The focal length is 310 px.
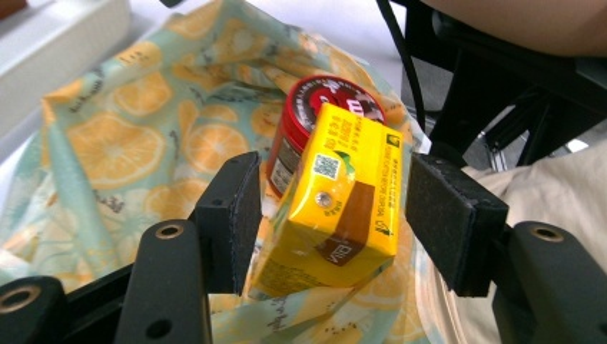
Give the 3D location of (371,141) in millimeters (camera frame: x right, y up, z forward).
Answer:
(29, 13, 135)

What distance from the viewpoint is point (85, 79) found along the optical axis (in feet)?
0.479

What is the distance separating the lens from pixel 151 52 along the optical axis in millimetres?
168

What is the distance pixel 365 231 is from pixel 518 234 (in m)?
0.049

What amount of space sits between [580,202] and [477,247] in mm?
209

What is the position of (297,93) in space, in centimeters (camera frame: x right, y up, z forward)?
(-0.4, 4.8, 19.0)

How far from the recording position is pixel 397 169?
0.426ft

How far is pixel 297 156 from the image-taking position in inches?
7.45

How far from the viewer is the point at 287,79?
0.802 ft

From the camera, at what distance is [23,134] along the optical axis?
0.208 meters

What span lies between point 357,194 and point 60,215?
12.5cm

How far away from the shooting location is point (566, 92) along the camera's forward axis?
0.367 meters

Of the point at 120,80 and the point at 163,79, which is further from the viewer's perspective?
the point at 163,79

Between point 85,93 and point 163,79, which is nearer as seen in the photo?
point 85,93

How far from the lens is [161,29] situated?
175 millimetres

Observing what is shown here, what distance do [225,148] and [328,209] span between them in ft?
0.505

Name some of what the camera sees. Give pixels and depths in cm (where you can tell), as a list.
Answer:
- yellow drink carton (344, 208): 11.1 cm
- red round tin (322, 101)
- lemon-print cloth bag (122, 144): 17.6 cm

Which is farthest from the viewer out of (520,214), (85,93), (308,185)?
(520,214)
